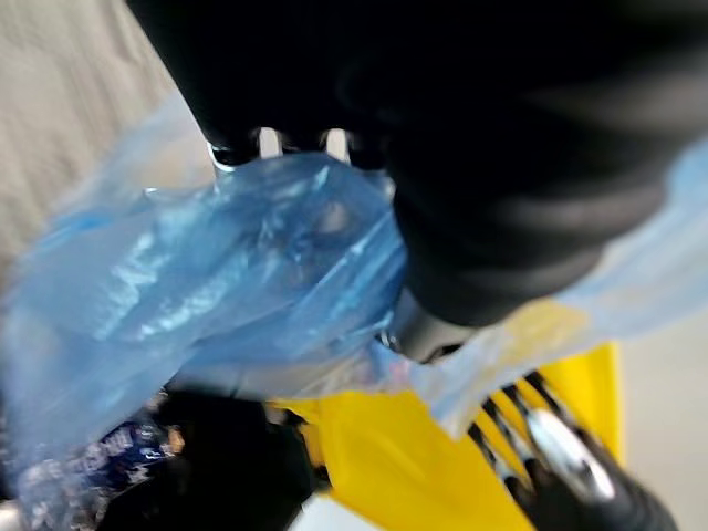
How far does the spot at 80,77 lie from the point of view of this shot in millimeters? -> 597 mm
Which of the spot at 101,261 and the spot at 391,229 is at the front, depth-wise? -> The spot at 391,229
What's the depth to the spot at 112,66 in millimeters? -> 636 mm
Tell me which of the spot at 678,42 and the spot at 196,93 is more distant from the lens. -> The spot at 196,93
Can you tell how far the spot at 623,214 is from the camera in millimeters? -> 51 mm
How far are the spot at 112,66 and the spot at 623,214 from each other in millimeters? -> 866 mm
